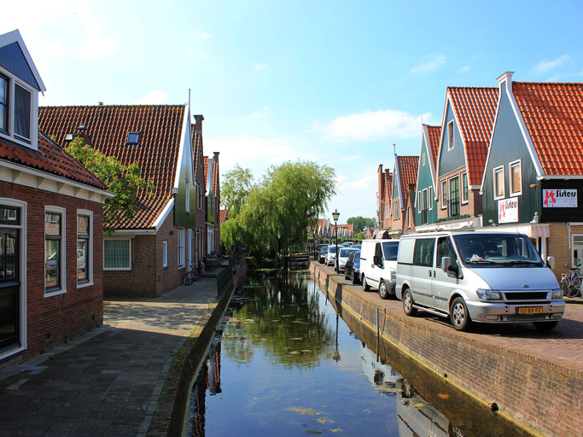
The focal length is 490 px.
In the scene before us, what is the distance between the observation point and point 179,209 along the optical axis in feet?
67.5

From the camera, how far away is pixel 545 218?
16.0m

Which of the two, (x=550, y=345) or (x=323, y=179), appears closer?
(x=550, y=345)

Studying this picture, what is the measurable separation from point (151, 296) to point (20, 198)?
9.63 meters

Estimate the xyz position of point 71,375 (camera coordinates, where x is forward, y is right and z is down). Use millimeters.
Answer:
(7178, -3277, 2330)

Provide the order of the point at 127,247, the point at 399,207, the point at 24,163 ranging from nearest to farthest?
1. the point at 24,163
2. the point at 127,247
3. the point at 399,207

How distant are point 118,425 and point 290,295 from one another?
18.1m

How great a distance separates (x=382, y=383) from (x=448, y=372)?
1.29 m

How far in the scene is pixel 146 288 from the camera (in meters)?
17.1

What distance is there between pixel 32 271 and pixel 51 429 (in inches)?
159

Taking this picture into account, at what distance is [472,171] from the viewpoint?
22.2m

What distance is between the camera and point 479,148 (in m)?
22.7

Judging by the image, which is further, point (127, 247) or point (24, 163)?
point (127, 247)

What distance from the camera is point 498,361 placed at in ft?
23.3

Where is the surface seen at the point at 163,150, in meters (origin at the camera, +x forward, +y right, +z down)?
(21.25, -5.62, -2.98)

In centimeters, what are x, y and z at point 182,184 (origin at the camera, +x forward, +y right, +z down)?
(2087, -471, -145)

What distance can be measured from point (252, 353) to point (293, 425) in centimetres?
457

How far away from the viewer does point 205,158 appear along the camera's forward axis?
38.4 m

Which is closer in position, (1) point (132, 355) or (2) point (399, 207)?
(1) point (132, 355)

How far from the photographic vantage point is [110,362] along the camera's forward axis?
26.2 feet

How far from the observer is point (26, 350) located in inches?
316

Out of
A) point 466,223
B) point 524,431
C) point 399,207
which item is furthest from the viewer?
point 399,207

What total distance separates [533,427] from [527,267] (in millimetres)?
3616
